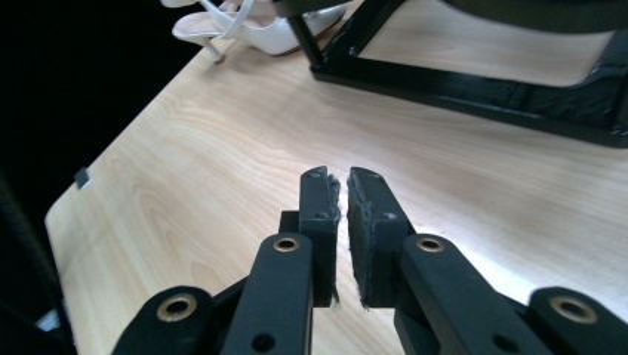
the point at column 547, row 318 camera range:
53 millimeters.
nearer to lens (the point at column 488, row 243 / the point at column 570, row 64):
The point at column 488, row 243.
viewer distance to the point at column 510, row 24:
144 millimeters.
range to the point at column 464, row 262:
65 millimeters.
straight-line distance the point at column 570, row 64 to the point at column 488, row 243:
145 millimeters.
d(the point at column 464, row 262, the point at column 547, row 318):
16 millimeters.
